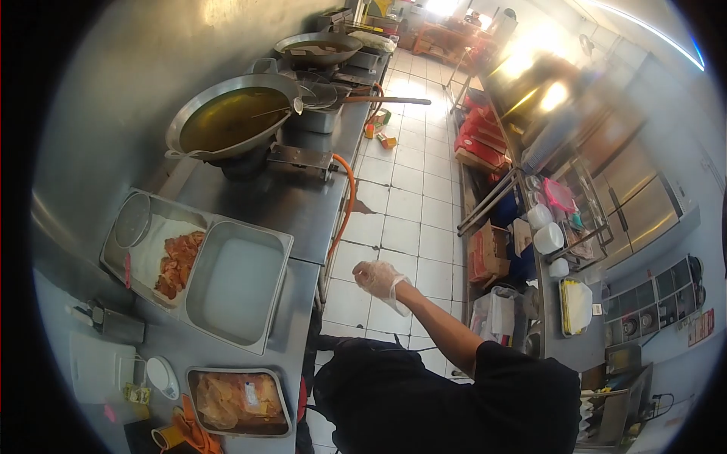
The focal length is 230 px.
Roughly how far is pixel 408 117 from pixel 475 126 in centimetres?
90.9

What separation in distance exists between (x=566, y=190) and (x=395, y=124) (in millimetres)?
1958

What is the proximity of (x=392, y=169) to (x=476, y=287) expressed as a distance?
1.281 metres

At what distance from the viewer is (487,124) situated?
2.242 m

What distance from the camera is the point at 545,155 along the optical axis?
1114 mm

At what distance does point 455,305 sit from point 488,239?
1.817 ft

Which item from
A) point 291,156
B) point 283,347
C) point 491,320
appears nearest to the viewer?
point 283,347

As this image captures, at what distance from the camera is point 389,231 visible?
5.916 feet

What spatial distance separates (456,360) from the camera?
1.345 ft

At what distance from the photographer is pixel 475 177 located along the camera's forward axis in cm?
225.2

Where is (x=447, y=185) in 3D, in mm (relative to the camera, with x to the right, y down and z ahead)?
(563, -388, 2178)

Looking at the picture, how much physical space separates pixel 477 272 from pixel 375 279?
120.2cm

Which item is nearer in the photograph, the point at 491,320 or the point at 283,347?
the point at 283,347

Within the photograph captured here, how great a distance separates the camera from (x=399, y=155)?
7.374 ft

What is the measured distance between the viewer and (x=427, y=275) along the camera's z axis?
5.638 feet

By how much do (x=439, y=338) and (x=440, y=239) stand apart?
4.863 feet

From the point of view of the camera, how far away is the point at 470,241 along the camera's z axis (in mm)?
1708

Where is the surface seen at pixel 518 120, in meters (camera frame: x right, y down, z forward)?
(1.021, -0.833, 1.502)

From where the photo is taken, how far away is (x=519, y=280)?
5.928ft

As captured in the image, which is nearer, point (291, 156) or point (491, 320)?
point (291, 156)

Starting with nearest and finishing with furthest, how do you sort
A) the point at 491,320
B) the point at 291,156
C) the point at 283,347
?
the point at 283,347 → the point at 291,156 → the point at 491,320

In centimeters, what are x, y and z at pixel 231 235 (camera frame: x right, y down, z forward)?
(-46.5, 3.0, 56.9)
